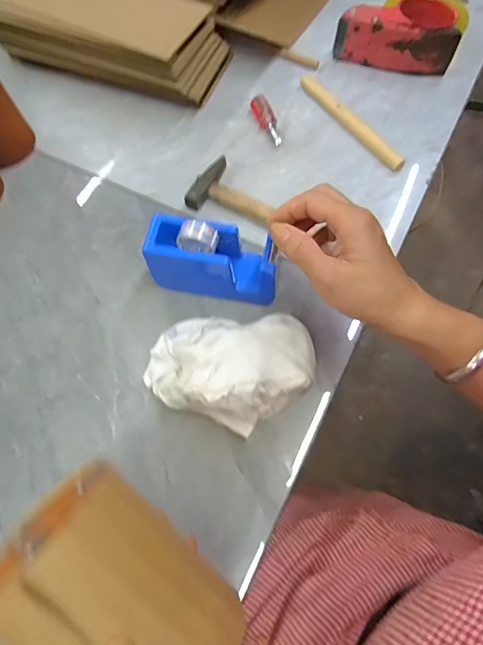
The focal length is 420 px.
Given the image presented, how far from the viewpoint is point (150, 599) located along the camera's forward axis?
0.611 feet

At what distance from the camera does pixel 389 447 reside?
1.061 meters

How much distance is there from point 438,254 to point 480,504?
63.9cm

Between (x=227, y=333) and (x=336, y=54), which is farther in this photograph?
(x=336, y=54)

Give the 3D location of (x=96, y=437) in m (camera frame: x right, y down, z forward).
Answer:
(-0.139, 0.110, 0.402)

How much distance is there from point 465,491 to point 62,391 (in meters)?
0.979

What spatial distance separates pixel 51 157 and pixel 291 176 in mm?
297

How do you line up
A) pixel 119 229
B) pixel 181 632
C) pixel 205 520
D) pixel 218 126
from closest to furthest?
pixel 181 632
pixel 205 520
pixel 119 229
pixel 218 126

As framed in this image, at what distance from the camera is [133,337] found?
44.0cm

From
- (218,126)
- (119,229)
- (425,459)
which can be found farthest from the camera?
(425,459)

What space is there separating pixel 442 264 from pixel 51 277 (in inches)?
40.52

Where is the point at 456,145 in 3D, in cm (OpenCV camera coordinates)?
(67.3, -55.3, 131.9)

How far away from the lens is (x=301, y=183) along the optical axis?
0.499 m

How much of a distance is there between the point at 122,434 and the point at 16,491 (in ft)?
0.344

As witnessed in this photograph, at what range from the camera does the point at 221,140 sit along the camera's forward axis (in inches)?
20.94

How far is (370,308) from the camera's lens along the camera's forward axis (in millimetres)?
309

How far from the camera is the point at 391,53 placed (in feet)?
1.778

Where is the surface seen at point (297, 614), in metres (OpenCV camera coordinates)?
(0.049, 0.254, 0.367)

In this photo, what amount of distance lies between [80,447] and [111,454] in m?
0.032

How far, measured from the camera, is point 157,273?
1.386 ft

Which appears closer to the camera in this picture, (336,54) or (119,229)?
(119,229)

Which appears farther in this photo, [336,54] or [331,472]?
[331,472]

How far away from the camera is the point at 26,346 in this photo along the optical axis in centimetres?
43.6
